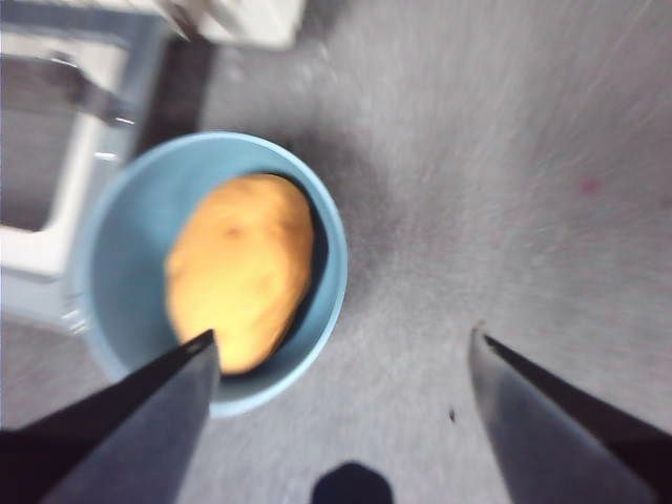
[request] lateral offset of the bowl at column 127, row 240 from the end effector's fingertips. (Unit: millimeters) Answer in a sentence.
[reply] The sideways correction needed to align the end effector with the bowl at column 127, row 240 is 106 mm to the left.
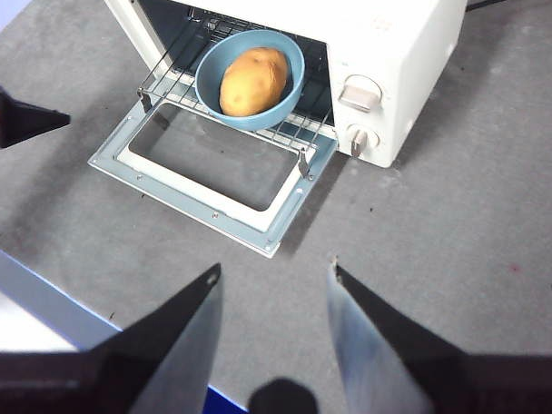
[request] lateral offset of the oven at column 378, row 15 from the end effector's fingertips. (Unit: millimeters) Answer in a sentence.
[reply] The sideways correction needed to align the end effector with the oven at column 378, row 15 is 86 mm to the right.
